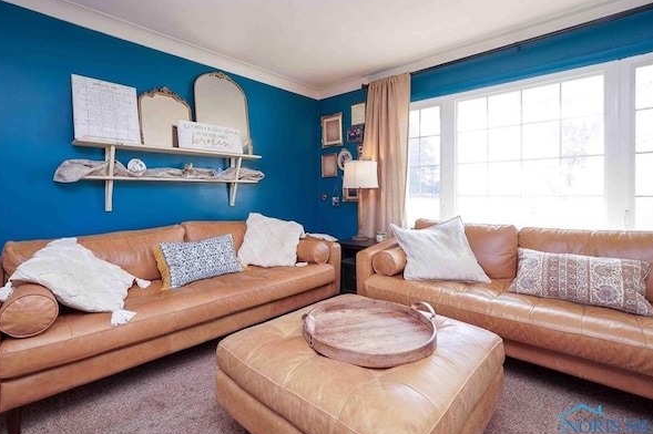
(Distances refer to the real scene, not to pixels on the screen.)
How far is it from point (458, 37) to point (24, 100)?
10.6 feet

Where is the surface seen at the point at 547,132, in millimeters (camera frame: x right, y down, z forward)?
(1782, -685, 2602)

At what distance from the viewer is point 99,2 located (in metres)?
2.18

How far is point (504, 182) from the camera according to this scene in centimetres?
281

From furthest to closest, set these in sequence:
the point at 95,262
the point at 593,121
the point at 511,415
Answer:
the point at 593,121, the point at 95,262, the point at 511,415

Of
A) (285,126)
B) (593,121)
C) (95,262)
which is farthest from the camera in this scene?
(285,126)

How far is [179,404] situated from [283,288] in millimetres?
963

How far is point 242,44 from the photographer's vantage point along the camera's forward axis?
2814 millimetres

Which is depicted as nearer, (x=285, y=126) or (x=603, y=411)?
(x=603, y=411)

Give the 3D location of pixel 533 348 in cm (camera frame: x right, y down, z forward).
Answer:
(113, 72, 175)

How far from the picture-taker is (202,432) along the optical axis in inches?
56.5

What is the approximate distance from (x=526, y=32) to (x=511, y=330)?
235 centimetres

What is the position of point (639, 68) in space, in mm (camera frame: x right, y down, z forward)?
(2148, -1024, 2225)

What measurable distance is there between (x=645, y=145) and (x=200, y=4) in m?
3.20

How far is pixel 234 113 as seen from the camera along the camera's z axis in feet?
10.4

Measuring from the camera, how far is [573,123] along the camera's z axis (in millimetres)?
2487

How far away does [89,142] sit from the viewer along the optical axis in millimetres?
2192

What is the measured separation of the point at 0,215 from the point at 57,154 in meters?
0.51

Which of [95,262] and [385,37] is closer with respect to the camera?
[95,262]

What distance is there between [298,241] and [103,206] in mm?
1563

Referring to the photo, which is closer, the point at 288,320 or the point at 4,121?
the point at 288,320

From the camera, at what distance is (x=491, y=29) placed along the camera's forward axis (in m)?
2.61

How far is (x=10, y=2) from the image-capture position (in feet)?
6.59
